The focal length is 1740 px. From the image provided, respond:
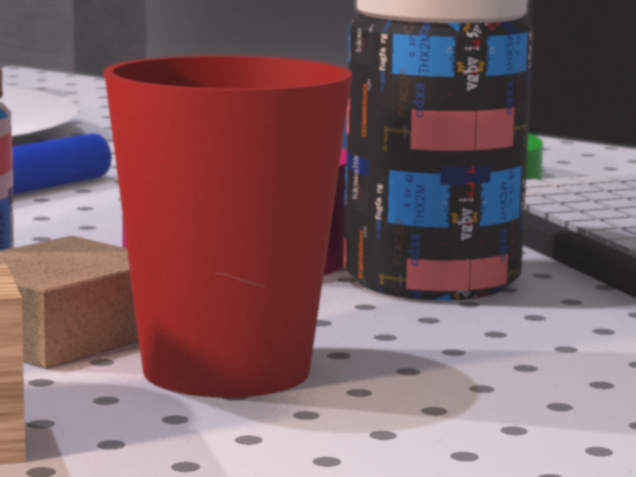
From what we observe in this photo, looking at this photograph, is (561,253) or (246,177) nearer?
(246,177)

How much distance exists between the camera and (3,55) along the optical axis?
2175 mm

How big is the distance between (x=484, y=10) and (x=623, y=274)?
0.132 meters

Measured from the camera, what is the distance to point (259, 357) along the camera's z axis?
0.604 metres

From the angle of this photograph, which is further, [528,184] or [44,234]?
[528,184]

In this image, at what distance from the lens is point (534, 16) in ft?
6.385

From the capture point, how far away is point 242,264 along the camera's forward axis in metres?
0.591

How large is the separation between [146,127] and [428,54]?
16.6 cm

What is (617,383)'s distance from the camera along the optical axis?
0.631 meters

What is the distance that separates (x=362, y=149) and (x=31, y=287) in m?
0.169

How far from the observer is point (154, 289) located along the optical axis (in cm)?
60.3

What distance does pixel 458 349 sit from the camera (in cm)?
66.9

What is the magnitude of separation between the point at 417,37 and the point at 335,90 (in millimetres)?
125

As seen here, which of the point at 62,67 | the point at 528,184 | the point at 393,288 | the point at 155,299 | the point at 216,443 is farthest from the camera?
the point at 62,67

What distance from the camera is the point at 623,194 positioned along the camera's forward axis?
34.51 inches

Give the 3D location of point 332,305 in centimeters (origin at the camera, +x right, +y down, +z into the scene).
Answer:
(0.6, 2.8, 72.6)

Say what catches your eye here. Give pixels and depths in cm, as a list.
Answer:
- cup (227,214): 58.4 cm

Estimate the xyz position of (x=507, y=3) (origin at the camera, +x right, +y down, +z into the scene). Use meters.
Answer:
(0.078, -0.096, 0.716)
